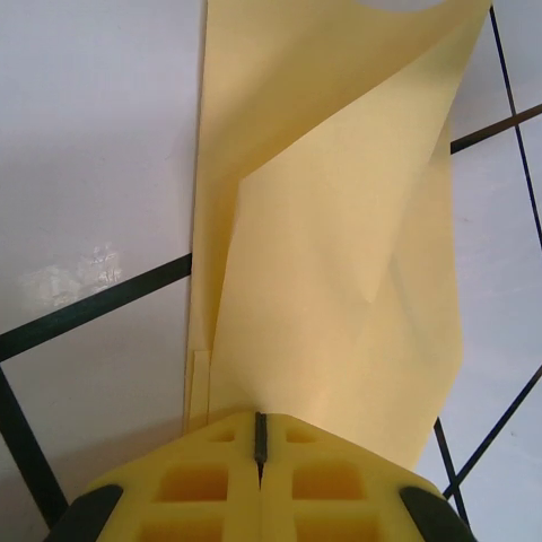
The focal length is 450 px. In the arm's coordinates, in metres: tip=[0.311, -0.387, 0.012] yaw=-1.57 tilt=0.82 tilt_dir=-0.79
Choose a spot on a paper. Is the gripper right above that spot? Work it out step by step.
Paper: pixel (347, 283)
Spot straight below the gripper: (250, 432)
Error right in the picture ≈ 0.027 m
Error up in the picture ≈ 0.033 m
Picture right, in the arm's axes = (cos(yaw), sin(yaw)) = (cos(-1.57), sin(-1.57)) = (0.001, -1.000)
Picture up, in the arm's axes = (-sin(yaw), cos(yaw)) = (1.000, 0.001)
Move = error right × picture right + error up × picture up = 0.027 × (0.001, -1.000) + 0.033 × (1.000, 0.001) = (0.033, -0.027) m
Goal = tip + move = (0.311, -0.387) + (0.033, -0.027) = (0.344, -0.414) m
Length of the move = √(0.033² + (-0.027)²) = 0.043 m
Lined up (within 0.02 m)? 0.043 ≥ 0.02, so no
